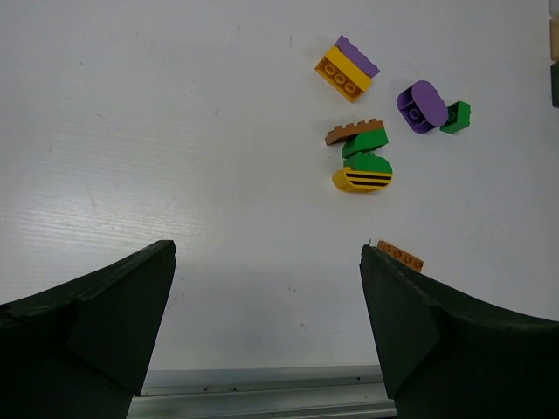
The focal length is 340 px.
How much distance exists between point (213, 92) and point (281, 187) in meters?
0.128

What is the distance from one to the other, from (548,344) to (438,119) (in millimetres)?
436

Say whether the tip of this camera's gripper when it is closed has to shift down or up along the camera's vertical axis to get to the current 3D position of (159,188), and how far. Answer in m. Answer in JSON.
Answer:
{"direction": "up", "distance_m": 0.042}

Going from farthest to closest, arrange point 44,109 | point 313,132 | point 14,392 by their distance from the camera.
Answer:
1. point 313,132
2. point 44,109
3. point 14,392

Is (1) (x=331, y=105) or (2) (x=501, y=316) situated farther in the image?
(1) (x=331, y=105)

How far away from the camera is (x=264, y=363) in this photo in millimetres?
360

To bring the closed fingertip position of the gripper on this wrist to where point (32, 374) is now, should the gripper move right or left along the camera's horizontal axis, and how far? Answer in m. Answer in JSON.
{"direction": "left", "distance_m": 0.041}

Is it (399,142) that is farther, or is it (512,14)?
(512,14)

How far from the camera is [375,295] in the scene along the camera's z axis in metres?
0.125

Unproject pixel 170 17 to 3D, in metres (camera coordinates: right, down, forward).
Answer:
(-0.120, -0.214, 0.374)

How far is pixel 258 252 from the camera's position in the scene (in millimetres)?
371

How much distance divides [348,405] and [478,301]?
368mm

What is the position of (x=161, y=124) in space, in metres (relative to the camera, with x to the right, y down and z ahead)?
(-0.123, -0.092, 0.356)

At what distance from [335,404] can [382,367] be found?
1.037 ft

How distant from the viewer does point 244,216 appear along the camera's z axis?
37.1 cm

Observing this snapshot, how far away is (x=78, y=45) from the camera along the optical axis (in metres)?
0.342

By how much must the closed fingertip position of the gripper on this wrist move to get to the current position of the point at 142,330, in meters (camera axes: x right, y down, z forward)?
(-0.041, 0.024, -0.033)

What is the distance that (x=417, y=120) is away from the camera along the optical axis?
0.439 meters

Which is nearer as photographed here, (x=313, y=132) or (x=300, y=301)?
(x=300, y=301)

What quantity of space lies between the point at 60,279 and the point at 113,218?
72 mm

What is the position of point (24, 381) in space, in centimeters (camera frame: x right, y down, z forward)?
(-4.8, 3.2, 6.4)

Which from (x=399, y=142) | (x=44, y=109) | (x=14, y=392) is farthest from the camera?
(x=399, y=142)

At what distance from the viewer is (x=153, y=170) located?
348 mm

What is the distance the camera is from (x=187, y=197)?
0.355 metres

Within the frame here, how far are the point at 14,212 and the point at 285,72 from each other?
314 mm

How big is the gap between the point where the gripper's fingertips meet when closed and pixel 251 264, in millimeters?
222

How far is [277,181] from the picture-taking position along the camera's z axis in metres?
0.386
